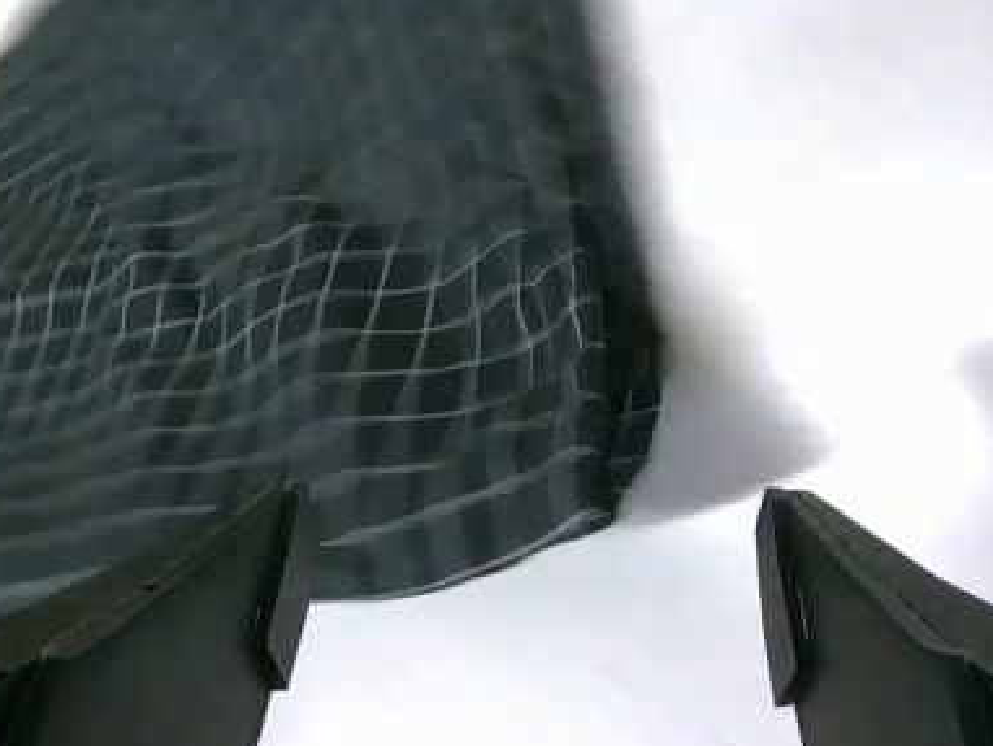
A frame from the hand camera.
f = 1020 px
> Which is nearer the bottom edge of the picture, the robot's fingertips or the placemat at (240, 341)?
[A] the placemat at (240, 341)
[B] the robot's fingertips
[B] the robot's fingertips
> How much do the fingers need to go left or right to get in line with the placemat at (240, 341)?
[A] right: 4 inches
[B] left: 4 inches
[B] left: 4 inches
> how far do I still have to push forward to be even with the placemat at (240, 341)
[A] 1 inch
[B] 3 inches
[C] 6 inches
[C] 6 inches
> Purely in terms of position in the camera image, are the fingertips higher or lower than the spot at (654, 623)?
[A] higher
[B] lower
[A] higher
